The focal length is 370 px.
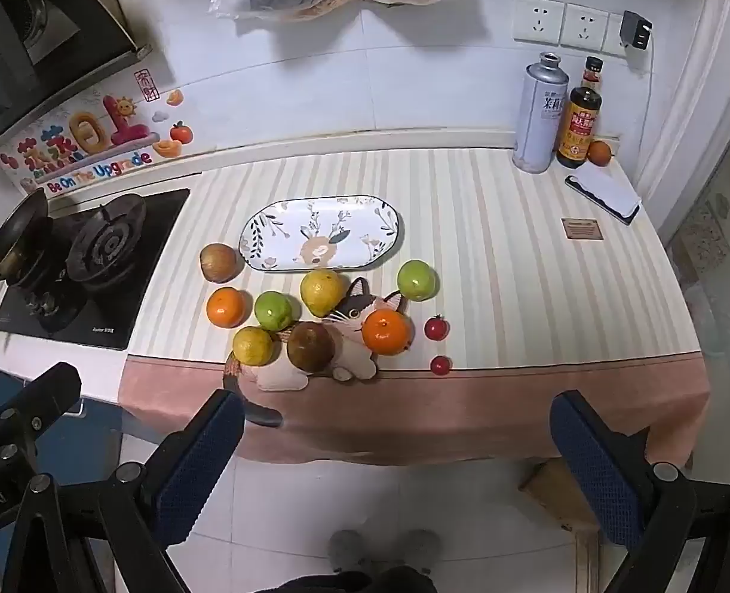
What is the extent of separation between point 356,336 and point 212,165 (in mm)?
572

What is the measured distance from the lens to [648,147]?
56.7 cm

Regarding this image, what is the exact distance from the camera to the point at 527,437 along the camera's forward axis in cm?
45.7

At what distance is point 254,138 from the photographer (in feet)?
2.43

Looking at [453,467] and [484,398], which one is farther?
[453,467]

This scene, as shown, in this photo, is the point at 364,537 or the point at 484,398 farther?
the point at 364,537

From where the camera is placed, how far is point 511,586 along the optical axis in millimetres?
840

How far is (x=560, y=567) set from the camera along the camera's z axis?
838 mm

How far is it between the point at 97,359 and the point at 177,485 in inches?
27.15

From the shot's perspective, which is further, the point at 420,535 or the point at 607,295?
the point at 420,535

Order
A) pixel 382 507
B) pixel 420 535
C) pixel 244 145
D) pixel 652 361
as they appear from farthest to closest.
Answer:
pixel 382 507 > pixel 420 535 > pixel 244 145 > pixel 652 361

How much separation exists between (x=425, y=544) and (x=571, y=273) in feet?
3.00

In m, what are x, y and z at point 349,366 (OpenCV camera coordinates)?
(-0.023, 0.097, 0.505)

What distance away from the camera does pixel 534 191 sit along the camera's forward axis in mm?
630

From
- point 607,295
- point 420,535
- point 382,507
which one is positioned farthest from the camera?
point 382,507

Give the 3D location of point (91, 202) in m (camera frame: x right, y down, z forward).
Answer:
(-0.823, -0.268, 0.850)

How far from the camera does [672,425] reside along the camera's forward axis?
470 mm

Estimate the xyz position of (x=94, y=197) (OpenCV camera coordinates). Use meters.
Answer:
(-0.818, -0.282, 0.854)

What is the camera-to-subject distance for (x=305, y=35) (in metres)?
0.53

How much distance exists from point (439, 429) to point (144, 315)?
55.1cm

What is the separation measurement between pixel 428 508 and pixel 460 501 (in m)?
0.10

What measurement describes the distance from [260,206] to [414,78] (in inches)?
15.36

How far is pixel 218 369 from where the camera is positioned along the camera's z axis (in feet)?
1.74
